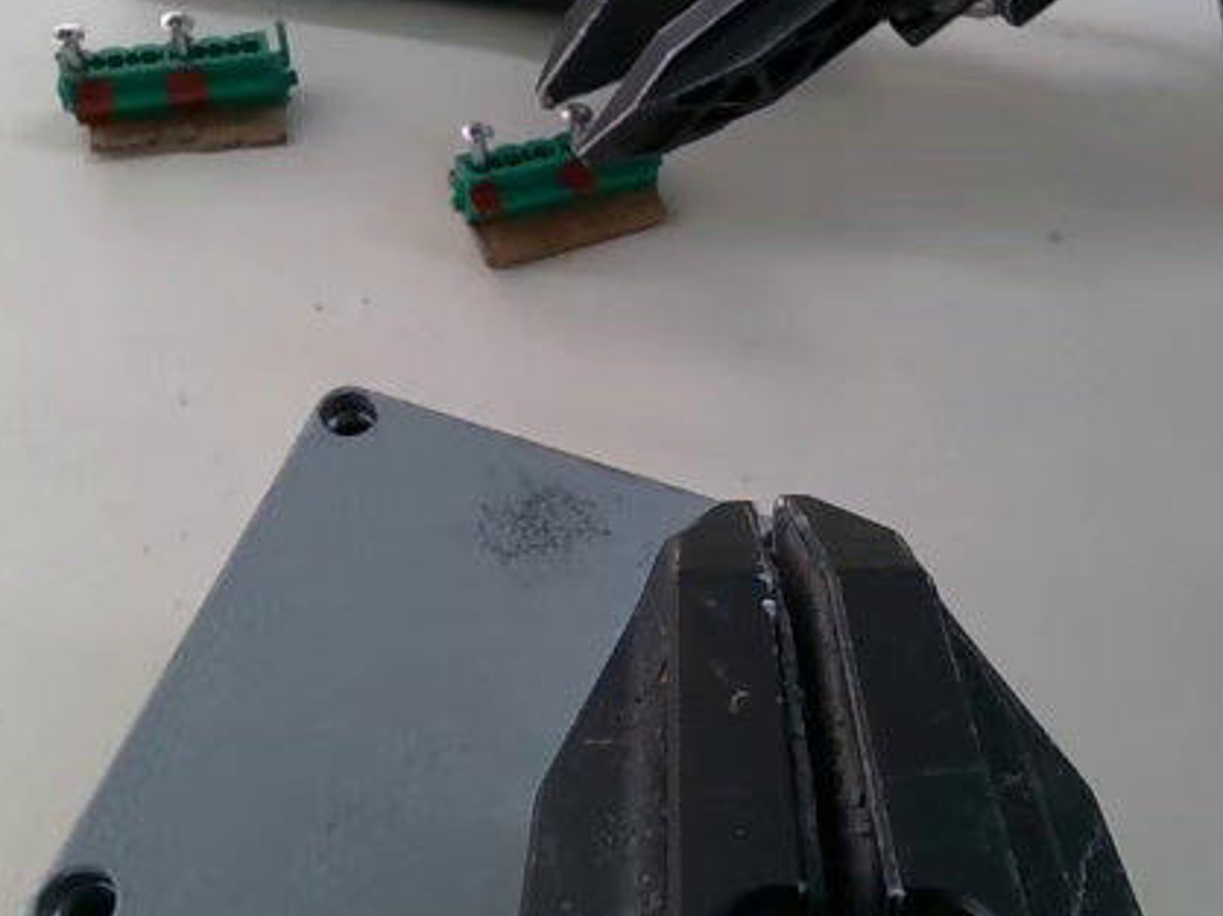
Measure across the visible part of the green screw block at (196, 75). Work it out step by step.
Actual size: about 4.8 cm
Endpoints: (59, 96), (291, 62)
Apparent size = sqrt((291 - 59)^2 + (96 - 62)^2) = 234 px
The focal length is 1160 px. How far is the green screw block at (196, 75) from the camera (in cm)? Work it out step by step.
Depth = focal length * actual size / apparent size = 1160 * 4.8 / 234 = 23.8 cm
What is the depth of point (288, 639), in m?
0.135
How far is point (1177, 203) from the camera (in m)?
0.293
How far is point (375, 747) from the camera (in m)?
0.129
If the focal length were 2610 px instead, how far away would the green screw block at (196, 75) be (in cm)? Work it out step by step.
Depth = focal length * actual size / apparent size = 2610 * 4.8 / 234 = 53.5 cm
